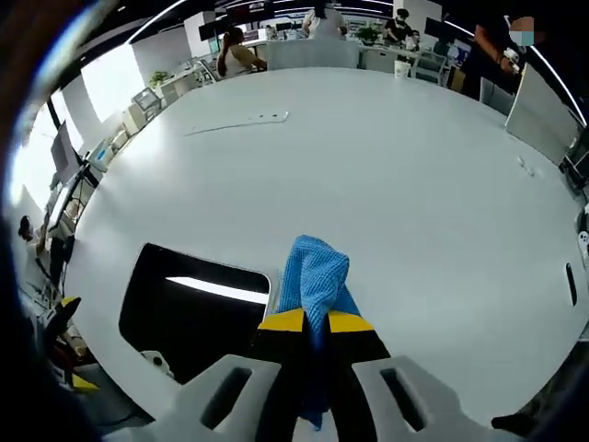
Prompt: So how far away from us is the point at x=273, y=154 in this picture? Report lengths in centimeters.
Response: 31.5 centimeters

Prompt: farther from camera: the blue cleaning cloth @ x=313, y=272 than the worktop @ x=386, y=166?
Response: nope

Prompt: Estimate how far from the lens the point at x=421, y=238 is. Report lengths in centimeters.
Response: 20.8 centimeters

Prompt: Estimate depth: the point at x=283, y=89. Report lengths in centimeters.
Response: 51.9 centimeters

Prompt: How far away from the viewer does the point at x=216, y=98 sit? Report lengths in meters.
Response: 0.566 meters

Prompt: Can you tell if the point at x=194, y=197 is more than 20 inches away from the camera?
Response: nope

